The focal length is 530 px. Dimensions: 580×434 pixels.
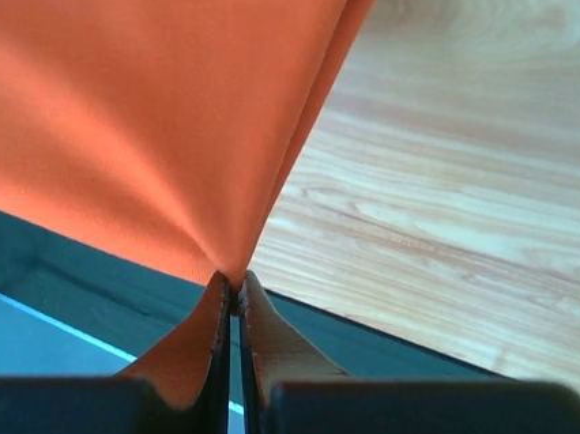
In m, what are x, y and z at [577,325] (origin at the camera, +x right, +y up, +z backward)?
(0.126, -0.048, -0.242)

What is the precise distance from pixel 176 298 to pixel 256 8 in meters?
0.23

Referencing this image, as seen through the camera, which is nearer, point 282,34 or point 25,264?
point 282,34

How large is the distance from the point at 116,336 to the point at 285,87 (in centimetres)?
31.3

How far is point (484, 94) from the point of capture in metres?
0.20

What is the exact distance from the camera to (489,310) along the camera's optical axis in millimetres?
257

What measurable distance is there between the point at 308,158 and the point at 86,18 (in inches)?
4.63

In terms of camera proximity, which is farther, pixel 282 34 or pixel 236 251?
pixel 282 34

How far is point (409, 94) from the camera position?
0.21 metres

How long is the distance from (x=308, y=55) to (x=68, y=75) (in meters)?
0.08

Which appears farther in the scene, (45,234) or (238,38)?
(45,234)

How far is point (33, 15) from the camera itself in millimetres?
170

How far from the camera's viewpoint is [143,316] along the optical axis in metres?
0.37

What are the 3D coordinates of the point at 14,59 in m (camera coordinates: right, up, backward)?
(-0.091, 0.052, -0.165)

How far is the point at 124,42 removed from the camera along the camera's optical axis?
0.17 metres

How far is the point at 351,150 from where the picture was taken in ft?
0.79

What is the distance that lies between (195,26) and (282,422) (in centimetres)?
15.7

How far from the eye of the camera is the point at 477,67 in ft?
0.65

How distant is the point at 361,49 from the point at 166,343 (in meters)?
0.16

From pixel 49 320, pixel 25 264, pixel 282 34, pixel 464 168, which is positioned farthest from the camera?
pixel 49 320

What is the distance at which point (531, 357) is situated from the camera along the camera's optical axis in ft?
0.86

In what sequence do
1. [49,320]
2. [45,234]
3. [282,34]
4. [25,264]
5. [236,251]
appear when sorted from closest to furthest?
[236,251]
[282,34]
[45,234]
[25,264]
[49,320]

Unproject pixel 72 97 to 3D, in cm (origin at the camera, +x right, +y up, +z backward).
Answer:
(-7.0, 3.8, -16.3)
